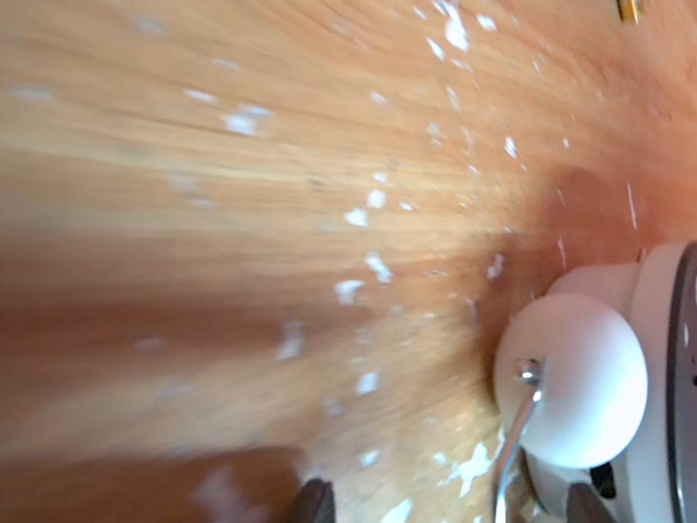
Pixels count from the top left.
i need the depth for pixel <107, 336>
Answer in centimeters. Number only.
8
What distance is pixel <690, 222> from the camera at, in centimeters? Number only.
34
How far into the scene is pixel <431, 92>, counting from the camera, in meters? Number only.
0.14
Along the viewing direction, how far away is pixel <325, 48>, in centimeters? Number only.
11
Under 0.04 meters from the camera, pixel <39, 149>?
no
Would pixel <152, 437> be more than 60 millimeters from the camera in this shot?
yes
